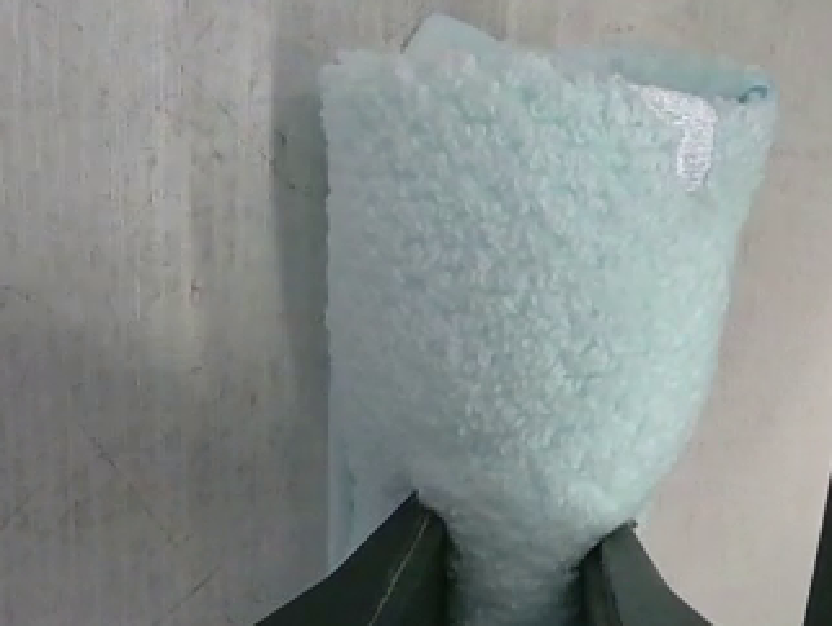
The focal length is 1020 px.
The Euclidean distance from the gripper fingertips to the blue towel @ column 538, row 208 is 51 mm.
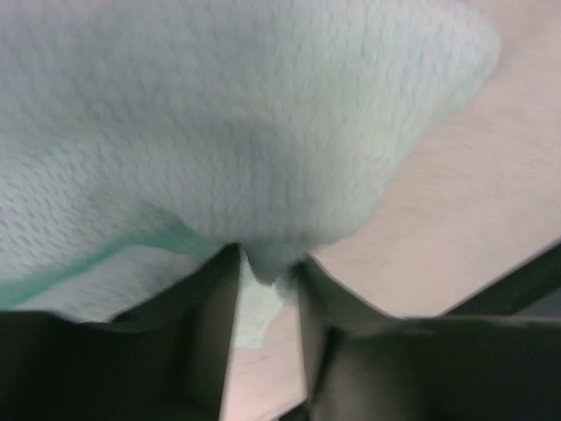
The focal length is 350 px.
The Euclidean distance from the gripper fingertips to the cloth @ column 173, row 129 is 64 mm.
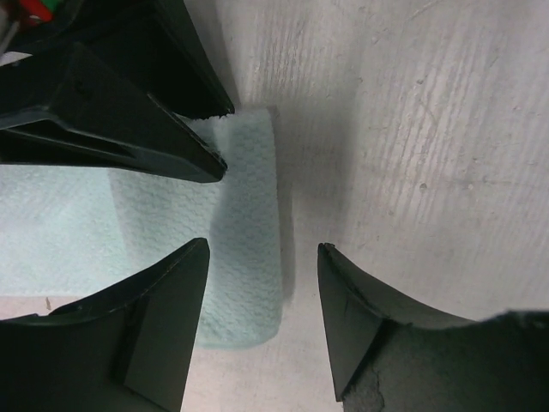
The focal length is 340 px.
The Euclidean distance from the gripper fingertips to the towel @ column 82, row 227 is 134 mm.
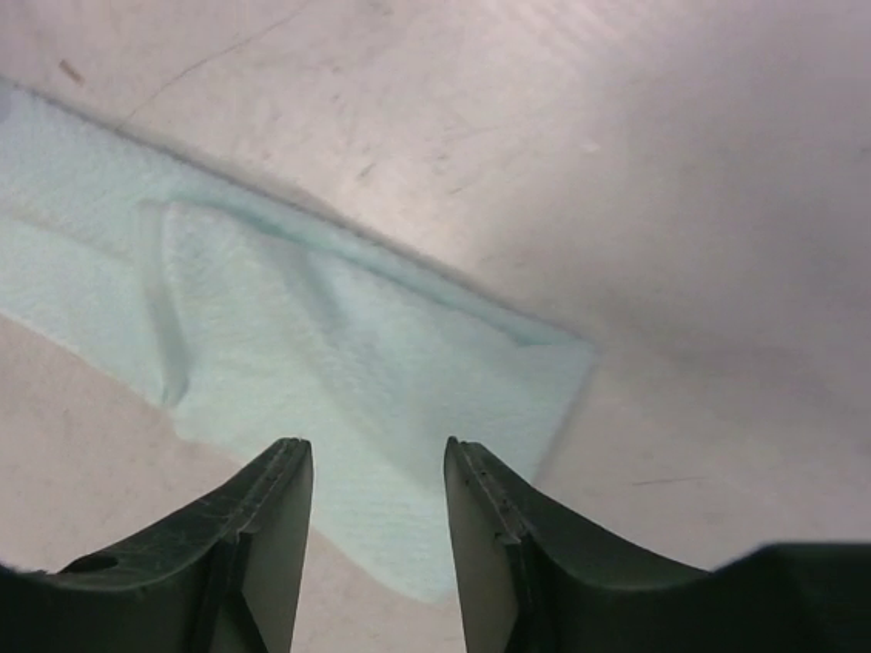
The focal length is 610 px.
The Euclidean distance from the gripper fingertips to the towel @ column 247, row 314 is 117 mm.
